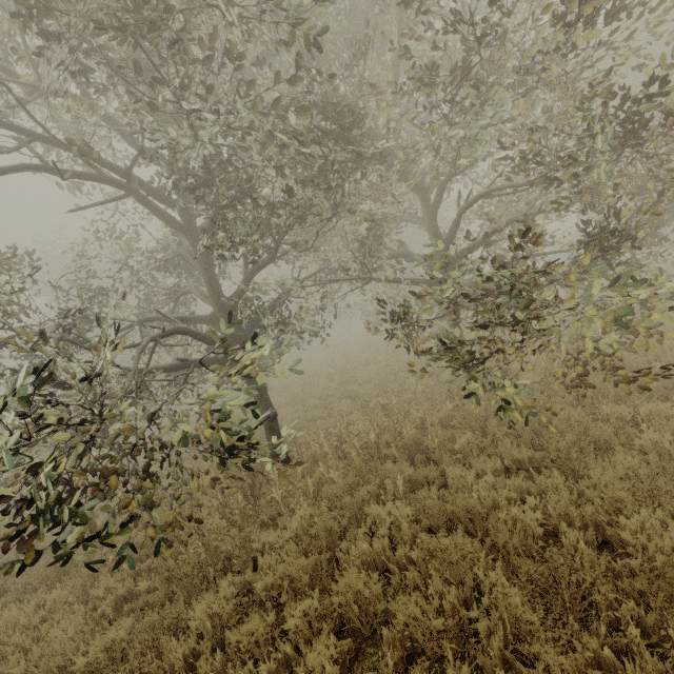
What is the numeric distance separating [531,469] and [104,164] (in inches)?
367

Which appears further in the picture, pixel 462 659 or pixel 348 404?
pixel 348 404

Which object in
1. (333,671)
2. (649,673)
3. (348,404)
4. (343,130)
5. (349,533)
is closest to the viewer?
(649,673)

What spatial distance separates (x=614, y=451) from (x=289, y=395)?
1281 cm

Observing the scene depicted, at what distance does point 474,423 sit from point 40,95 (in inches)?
414

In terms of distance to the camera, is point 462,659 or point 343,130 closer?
point 462,659

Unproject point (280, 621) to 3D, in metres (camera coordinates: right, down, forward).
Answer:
(-0.71, 3.60, 4.25)

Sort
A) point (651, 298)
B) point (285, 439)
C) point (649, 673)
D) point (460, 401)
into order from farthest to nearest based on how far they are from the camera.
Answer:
1. point (285, 439)
2. point (460, 401)
3. point (651, 298)
4. point (649, 673)

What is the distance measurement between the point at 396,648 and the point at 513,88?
8.53m

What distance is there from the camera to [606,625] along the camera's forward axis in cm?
298

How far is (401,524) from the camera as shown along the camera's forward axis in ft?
15.7

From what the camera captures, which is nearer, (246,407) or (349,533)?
(246,407)

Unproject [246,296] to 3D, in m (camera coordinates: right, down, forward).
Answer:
(-2.18, -0.98, 8.15)

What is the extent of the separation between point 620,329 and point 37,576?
34.7 ft

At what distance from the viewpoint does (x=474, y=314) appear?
533 centimetres

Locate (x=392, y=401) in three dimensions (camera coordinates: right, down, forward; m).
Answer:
(1.57, 1.83, 9.55)

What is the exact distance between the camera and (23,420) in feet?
8.60

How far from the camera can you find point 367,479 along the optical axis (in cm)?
629

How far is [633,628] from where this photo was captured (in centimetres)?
271

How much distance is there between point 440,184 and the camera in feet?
26.8

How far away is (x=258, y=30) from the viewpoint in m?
7.21

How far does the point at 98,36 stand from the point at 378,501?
29.0 ft

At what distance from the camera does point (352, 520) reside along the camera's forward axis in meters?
5.18
